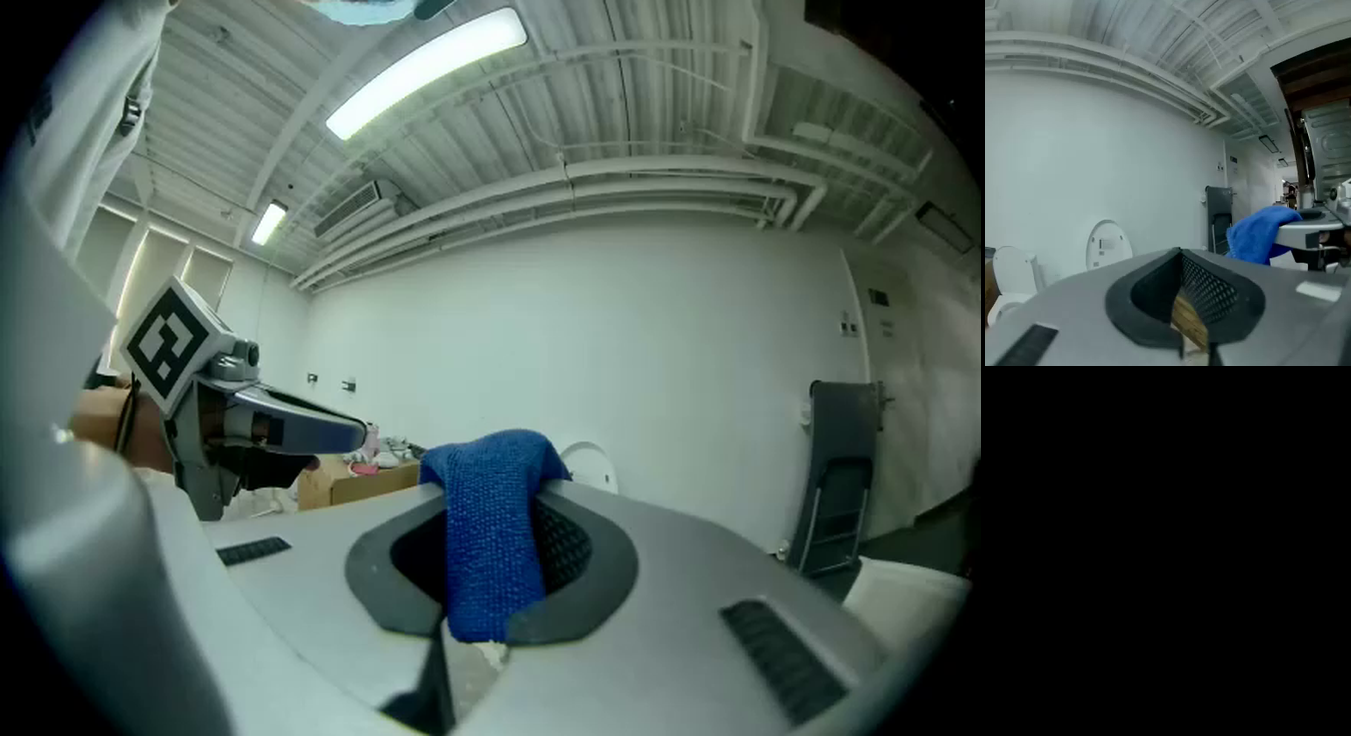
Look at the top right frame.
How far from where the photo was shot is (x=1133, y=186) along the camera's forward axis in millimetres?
1459

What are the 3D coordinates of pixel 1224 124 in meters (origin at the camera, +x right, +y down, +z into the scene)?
(1.154, -1.209, 2.457)

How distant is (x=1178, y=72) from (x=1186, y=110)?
22.57 inches

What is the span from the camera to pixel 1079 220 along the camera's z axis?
1.121 meters

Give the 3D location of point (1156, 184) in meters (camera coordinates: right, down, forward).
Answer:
(-0.146, 0.016, 1.618)

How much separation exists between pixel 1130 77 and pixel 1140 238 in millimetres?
1956

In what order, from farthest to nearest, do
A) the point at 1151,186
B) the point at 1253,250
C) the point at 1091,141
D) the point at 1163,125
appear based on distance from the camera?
the point at 1163,125 > the point at 1151,186 > the point at 1091,141 > the point at 1253,250

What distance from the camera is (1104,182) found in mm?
1295

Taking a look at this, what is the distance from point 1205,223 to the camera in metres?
2.022

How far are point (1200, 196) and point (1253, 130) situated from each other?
1.887m

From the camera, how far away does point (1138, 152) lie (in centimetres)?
154.0

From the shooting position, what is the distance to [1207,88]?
1624mm

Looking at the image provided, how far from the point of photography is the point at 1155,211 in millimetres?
1566

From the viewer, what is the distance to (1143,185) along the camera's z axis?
153.1cm

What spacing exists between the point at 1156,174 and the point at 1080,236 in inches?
42.21

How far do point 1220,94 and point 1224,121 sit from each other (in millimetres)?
553

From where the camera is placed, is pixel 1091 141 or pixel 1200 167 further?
pixel 1200 167

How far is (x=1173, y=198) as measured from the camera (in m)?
1.737

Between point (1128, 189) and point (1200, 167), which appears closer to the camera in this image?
point (1128, 189)

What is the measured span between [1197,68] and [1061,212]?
2.327 metres

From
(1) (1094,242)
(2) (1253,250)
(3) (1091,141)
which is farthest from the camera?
(3) (1091,141)

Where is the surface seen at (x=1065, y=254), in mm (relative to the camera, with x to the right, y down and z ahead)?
(-975, 673, 998)
